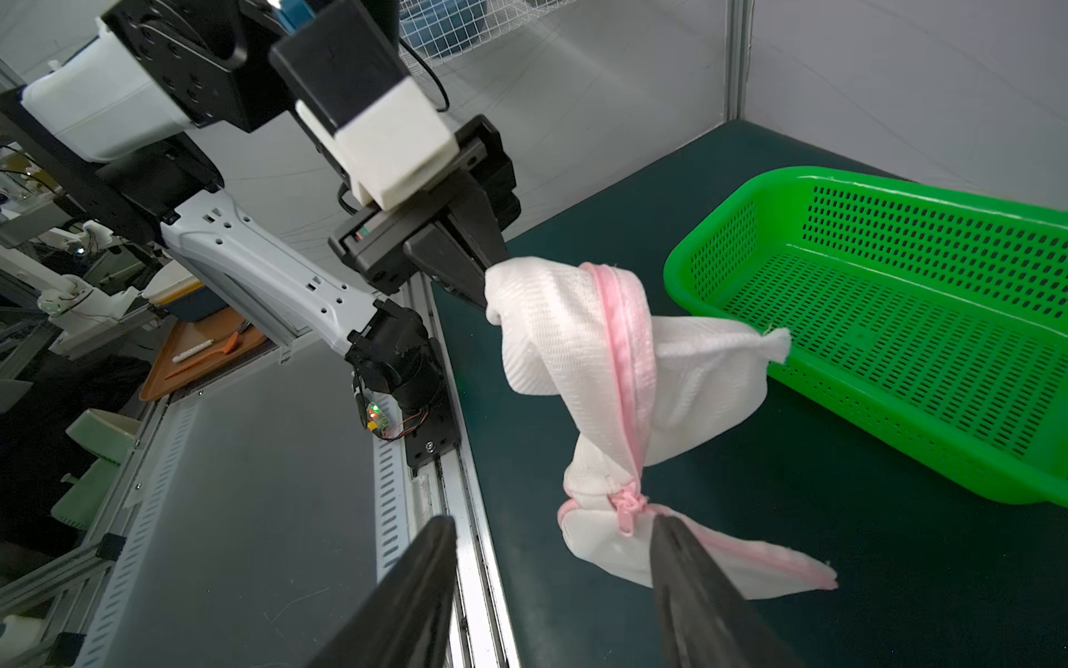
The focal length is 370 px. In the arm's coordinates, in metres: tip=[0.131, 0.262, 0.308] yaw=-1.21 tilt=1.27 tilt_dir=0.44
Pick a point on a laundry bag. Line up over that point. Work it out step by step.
Laundry bag: pixel (578, 348)
Spot straight below the gripper: below the image
Offset right in the image: about 0.011 m
Offset up in the image: about 0.055 m
Image right, in the arm's axes = (cos(yaw), sin(yaw)) = (cos(-1.21), sin(-1.21)) = (0.353, -0.936)
Image up, in the arm's axes = (-sin(yaw), cos(yaw)) = (0.936, 0.353)
Move = offset right * image right + offset up * image up = 0.011 * (0.353, -0.936) + 0.055 * (0.936, 0.353) = (0.055, 0.009) m
New position = tip + move = (0.131, 0.262) + (0.055, 0.009) = (0.186, 0.271) m
Length of the move = sqrt(0.055^2 + 0.009^2) = 0.056 m
Lined up before the move (within 0.02 m)? 0.056 >= 0.02, so no
